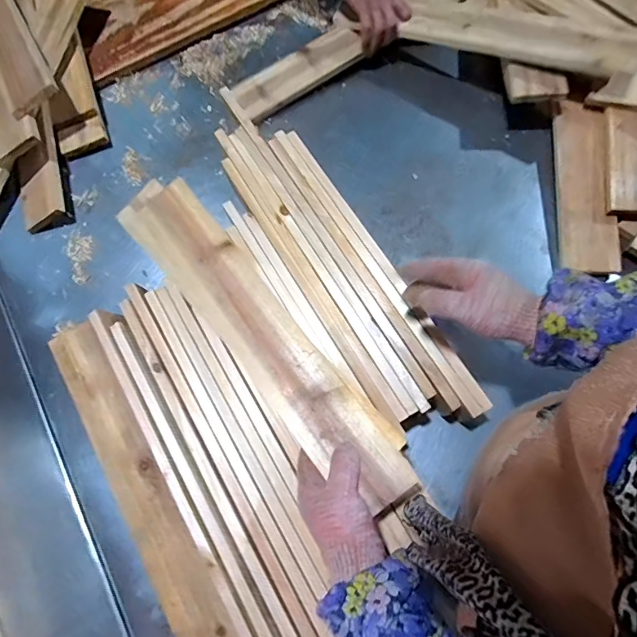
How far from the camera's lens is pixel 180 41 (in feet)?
2.59

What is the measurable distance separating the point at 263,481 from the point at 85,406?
27.4 centimetres

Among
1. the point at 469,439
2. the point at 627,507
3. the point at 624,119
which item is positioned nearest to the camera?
the point at 627,507

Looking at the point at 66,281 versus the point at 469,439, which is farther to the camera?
the point at 66,281

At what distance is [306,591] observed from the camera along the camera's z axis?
1.573 feet

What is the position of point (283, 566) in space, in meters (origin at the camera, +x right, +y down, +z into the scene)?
(-0.040, 0.283, 0.488)

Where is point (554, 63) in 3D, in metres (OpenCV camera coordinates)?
(0.356, -0.384, 0.644)

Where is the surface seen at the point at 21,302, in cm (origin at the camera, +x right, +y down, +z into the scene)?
(-46.1, -2.4, 66.2)

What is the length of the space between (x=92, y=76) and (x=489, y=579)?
36.27 inches

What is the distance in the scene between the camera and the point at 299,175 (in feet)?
2.08

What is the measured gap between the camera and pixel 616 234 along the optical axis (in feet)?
2.10

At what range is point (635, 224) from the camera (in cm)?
64.3

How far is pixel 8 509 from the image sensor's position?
60.4cm

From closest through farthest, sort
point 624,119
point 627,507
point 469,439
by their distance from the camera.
point 627,507 → point 469,439 → point 624,119

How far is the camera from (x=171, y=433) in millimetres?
533

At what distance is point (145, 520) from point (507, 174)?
0.75 meters

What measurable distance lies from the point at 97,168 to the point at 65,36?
223 millimetres

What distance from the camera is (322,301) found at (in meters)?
0.58

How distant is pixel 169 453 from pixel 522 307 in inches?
17.36

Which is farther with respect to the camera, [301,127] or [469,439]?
[301,127]

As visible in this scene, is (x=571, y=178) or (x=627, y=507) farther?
(x=571, y=178)

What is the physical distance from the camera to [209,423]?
0.54 m

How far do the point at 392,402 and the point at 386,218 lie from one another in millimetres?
315
